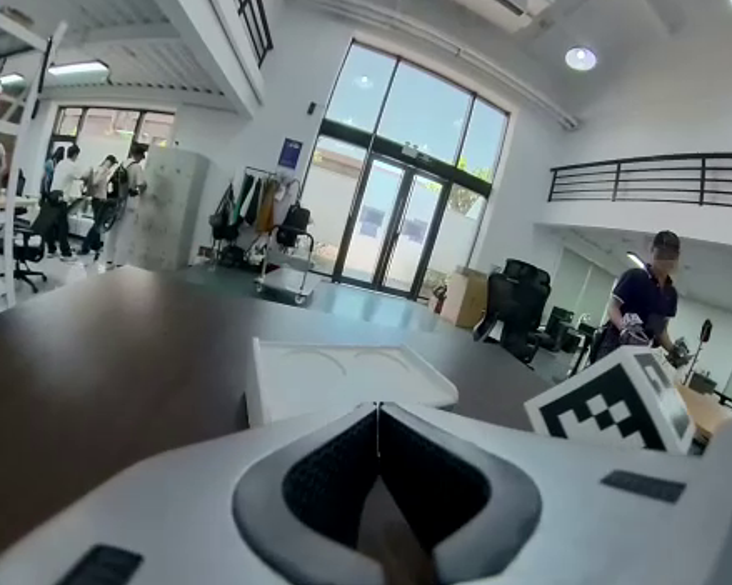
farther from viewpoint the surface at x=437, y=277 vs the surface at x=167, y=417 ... surface at x=437, y=277
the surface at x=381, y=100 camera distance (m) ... 4.0
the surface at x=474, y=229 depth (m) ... 5.0
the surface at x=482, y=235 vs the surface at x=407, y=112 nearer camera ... surface at x=407, y=112
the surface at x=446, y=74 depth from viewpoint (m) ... 3.9
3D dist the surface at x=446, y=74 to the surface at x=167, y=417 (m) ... 6.1
